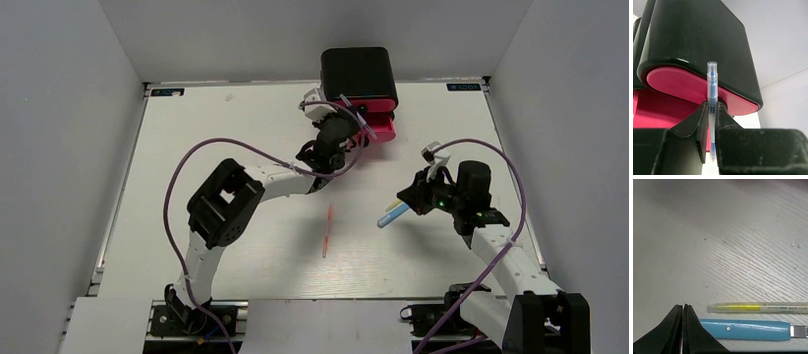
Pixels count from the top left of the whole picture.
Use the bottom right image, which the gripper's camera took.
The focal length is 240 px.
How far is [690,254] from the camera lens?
0.867ft

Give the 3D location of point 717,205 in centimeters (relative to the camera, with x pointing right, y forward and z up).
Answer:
(-0.4, 27.5, 6.9)

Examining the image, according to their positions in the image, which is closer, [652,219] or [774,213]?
[774,213]

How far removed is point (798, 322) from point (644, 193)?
0.236 m

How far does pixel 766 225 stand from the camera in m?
0.258

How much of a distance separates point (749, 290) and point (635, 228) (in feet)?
0.522

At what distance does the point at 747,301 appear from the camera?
0.785 ft

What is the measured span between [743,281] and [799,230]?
0.250ft

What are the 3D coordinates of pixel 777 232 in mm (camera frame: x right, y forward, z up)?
(58, 254, 35)

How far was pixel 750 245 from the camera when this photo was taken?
10.04 inches

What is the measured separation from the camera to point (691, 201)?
0.283 meters

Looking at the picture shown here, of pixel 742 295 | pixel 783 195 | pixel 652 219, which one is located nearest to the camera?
pixel 742 295

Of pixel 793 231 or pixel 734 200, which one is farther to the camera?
pixel 734 200

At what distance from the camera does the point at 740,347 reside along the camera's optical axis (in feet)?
0.744

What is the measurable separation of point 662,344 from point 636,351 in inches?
0.43

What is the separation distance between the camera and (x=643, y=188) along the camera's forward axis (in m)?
0.301

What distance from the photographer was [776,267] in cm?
24.4
